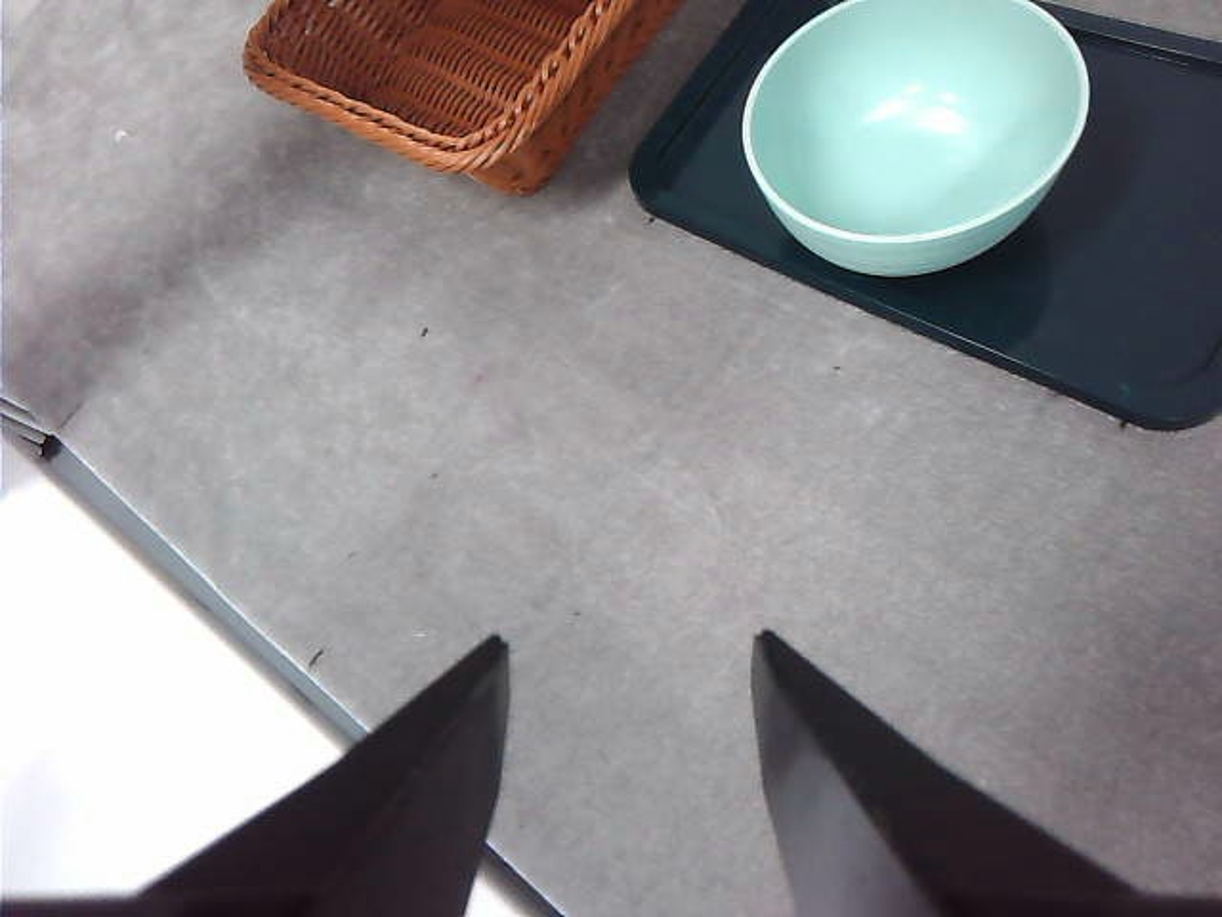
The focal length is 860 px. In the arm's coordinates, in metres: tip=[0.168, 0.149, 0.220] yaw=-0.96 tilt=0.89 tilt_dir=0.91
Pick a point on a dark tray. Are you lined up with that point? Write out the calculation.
Dark tray: pixel (1096, 304)
Going straight down, the gripper lands at: (820, 796)
Offset right in the image ≈ 0.119 m
Offset up in the image ≈ 0.170 m
Image right, in the arm's axes = (cos(yaw), sin(yaw)) = (cos(-0.96), sin(-0.96)) = (0.574, -0.819)
Image up, in the arm's axes = (-sin(yaw), cos(yaw)) = (0.819, 0.574)
Move = offset right · image right + offset up · image up = 0.119 · (0.574, -0.819) + 0.170 · (0.819, 0.574) = (0.208, 0.000) m
New position = tip + move = (0.168, 0.149) + (0.208, 0.000) = (0.376, 0.149) m
Length of the move = √(0.208² + 0.000²) = 0.208 m
Lined up (within 0.02 m)? 0.208 ≥ 0.02, so no
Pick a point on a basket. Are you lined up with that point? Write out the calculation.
Basket: pixel (478, 86)
Going straight down, the gripper lands at: (820, 796)
Offset right in the image ≈ -0.142 m
Offset up in the image ≈ 0.350 m
Image right, in the arm's axes = (cos(yaw), sin(yaw)) = (cos(-0.96), sin(-0.96)) = (0.574, -0.819)
Image up, in the arm's axes = (-sin(yaw), cos(yaw)) = (0.819, 0.574)
Move = offset right · image right + offset up · image up = -0.142 · (0.574, -0.819) + 0.350 · (0.819, 0.574) = (0.205, 0.317) m
New position = tip + move = (0.168, 0.149) + (0.205, 0.317) = (0.373, 0.466) m
Length of the move = √(0.205² + 0.317²) = 0.378 m
Lined up (within 0.02 m)? 0.378 ≥ 0.02, so no
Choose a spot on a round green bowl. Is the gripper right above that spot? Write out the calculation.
Round green bowl: pixel (909, 125)
Going straight down, the gripper lands at: (820, 796)
Offset right in the image ≈ 0.065 m
Offset up in the image ≈ 0.268 m
Image right, in the arm's axes = (cos(yaw), sin(yaw)) = (cos(-0.96), sin(-0.96)) = (0.574, -0.819)
Image up, in the arm's axes = (-sin(yaw), cos(yaw)) = (0.819, 0.574)
Move = offset right · image right + offset up · image up = 0.065 · (0.574, -0.819) + 0.268 · (0.819, 0.574) = (0.257, 0.101) m
New position = tip + move = (0.168, 0.149) + (0.257, 0.101) = (0.425, 0.250) m
Length of the move = √(0.257² + 0.101²) = 0.276 m
Lined up (within 0.02 m)? 0.276 ≥ 0.02, so no
